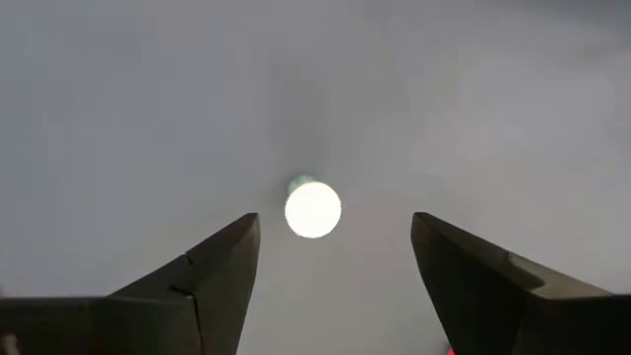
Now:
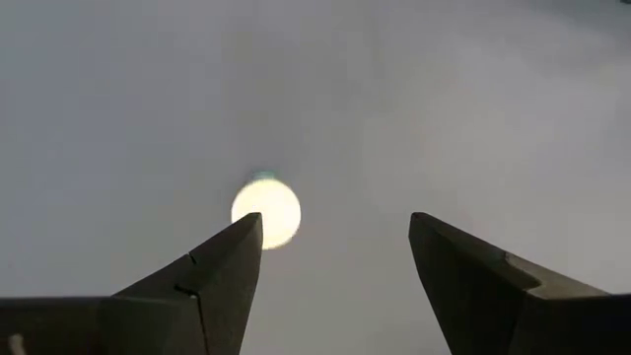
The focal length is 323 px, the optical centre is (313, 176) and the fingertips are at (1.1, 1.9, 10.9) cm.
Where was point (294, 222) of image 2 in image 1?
[333, 221]
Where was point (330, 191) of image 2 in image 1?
[361, 192]
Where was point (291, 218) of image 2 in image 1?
[330, 217]
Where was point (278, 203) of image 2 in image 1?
[320, 203]
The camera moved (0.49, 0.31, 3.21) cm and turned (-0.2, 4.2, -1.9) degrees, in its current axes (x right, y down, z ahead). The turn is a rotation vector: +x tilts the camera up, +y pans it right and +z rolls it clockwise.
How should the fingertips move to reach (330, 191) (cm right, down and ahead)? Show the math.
Match in image 1: (361, 192)
Lens distortion: small
Without the rotation = (361, 192) rotated by (0.2, -4.2, 1.9) degrees = (336, 192)
Disparity in x = 336 - 330 = 6 px, too small to triangulate
Estimated depth ~ 17.7 cm
Right of the camera = (x - centre x) * depth / focal length = (330 - 313) * 17.7 / 323 = 0.9 cm
Down from the camera = (y - centre y) * depth / focal length = (191 - 176) * 17.7 / 323 = 0.8 cm
From the fingertips = (right, down, depth) - fingertips = (0.9, 0.8, 17.7) - (1.1, 1.9, 10.9) = (-0.2, -1.1, 6.8) cm
Is that point where the fingertips would close? no
